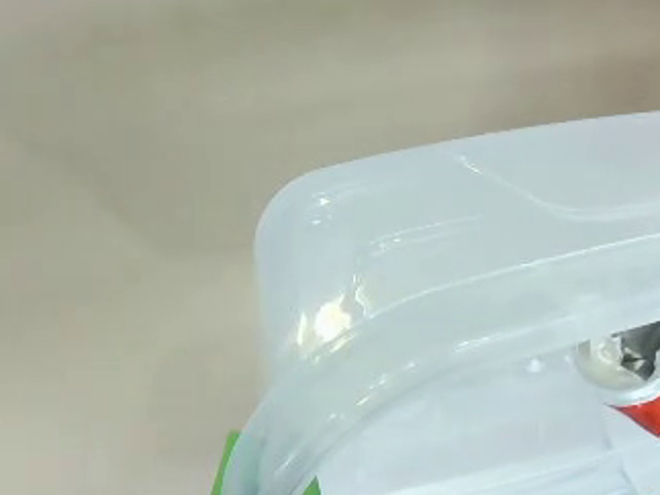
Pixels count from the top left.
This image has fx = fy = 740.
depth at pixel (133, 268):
306 millimeters
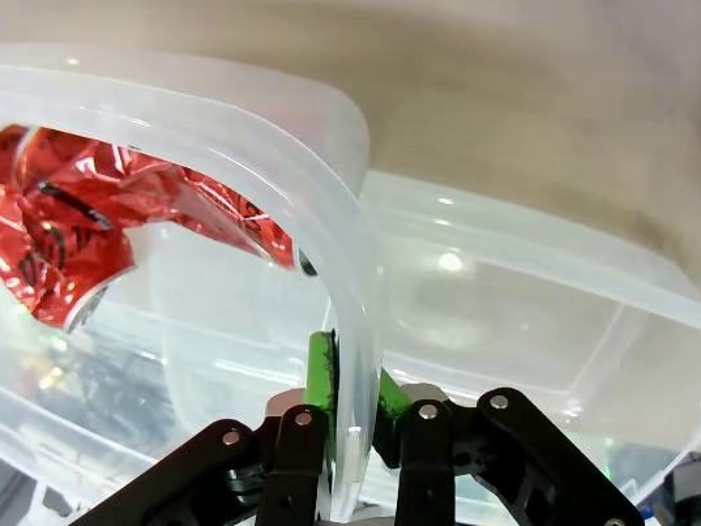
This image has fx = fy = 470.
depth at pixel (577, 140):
237 millimeters
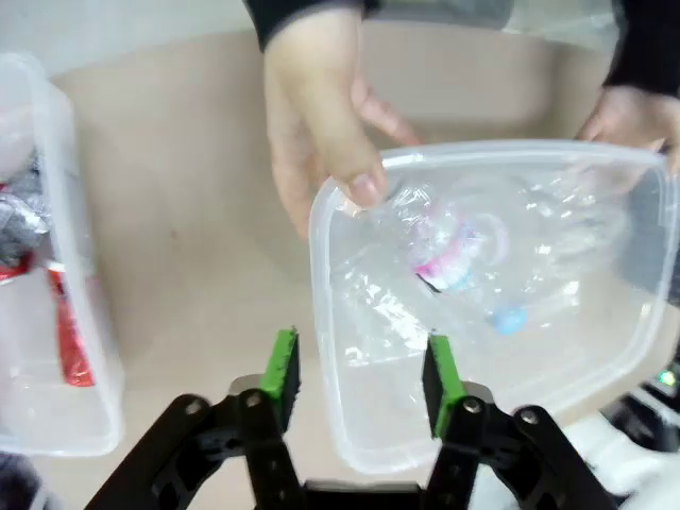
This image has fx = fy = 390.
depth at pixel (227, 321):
363 millimeters
